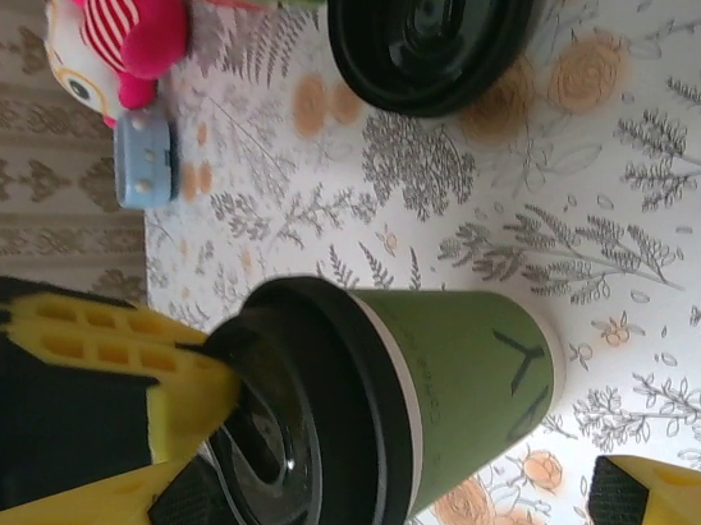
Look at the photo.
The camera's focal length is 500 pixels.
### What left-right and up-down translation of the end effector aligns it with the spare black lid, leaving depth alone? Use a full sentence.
Getting the TCP in line with the spare black lid takes 15 millimeters to the right and 81 millimeters up.

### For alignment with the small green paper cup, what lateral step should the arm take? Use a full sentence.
The left-right offset of the small green paper cup with respect to the end effector is 26 millimeters to the right.

